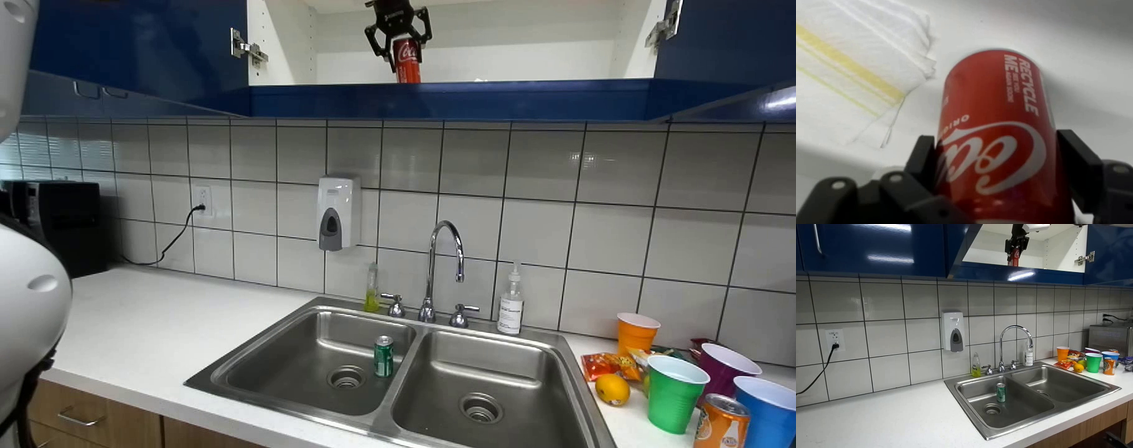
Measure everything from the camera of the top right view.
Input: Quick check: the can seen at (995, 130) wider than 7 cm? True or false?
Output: False
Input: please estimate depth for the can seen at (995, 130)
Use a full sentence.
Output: From the viewpoint of this photo, the can seen at (995, 130) is 14.2 cm away.
